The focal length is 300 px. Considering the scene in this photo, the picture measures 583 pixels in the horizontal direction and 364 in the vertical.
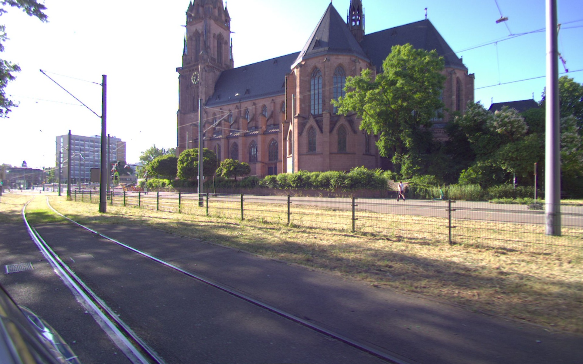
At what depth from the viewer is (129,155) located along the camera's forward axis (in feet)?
182

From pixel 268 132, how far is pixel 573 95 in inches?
2125

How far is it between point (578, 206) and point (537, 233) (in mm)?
16151

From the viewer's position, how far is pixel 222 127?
66.7 metres

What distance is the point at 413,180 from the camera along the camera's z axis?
101 feet

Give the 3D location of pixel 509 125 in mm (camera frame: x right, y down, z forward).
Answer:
(20766, -5052, 28314)

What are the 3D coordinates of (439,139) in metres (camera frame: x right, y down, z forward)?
(18.14, -4.75, 36.00)

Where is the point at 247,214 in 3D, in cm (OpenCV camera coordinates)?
(-132, 109, 1018)

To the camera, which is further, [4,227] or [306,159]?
[306,159]

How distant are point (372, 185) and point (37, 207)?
27.9 metres

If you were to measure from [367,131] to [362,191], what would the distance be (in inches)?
643

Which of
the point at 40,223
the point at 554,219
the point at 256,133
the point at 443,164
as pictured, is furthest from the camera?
the point at 256,133

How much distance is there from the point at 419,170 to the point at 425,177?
1.70 meters

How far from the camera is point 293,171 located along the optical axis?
3827 centimetres

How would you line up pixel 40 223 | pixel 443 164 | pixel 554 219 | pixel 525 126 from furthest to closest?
pixel 443 164 → pixel 525 126 → pixel 554 219 → pixel 40 223

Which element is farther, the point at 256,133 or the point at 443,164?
the point at 256,133

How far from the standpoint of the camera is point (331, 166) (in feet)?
118

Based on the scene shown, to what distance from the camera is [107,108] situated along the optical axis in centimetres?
1701

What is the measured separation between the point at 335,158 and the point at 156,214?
3590 centimetres

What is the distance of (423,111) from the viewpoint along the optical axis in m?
31.7

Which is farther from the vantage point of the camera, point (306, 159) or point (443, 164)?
point (306, 159)

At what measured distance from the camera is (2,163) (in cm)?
2831

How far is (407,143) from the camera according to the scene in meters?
40.3
